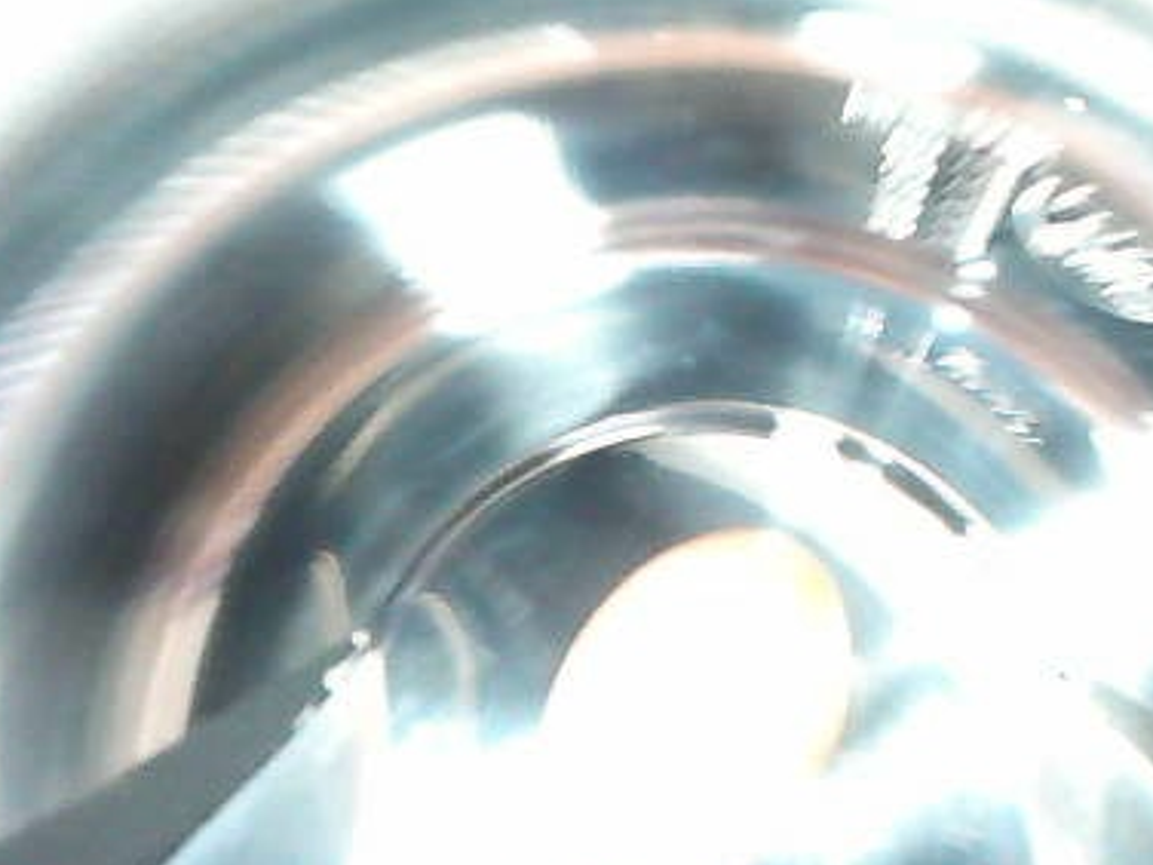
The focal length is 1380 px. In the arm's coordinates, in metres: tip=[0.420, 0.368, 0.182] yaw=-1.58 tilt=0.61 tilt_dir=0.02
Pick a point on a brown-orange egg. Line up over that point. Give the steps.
Brown-orange egg: pixel (712, 642)
Spot straight below the gripper: (729, 711)
Gap right in the image: about -0.004 m
Gap up in the image: about 0.013 m
Image right, in the arm's axes = (cos(yaw), sin(yaw)) = (cos(-1.58), sin(-1.58)) = (-0.009, -1.000)
Image up, in the arm's axes = (-sin(yaw), cos(yaw)) = (1.000, -0.009)
Move = gap right * image right + gap up * image up = -0.004 * (-0.009, -1.000) + 0.013 * (1.000, -0.009) = (0.013, 0.004) m
Target = tip + move = (0.420, 0.368) + (0.013, 0.004) = (0.433, 0.372) m
Length of the move = sqrt(0.013^2 + 0.004^2) = 0.014 m
Lined up before the move (within 0.02 m)? 0.014 < 0.02, so yes
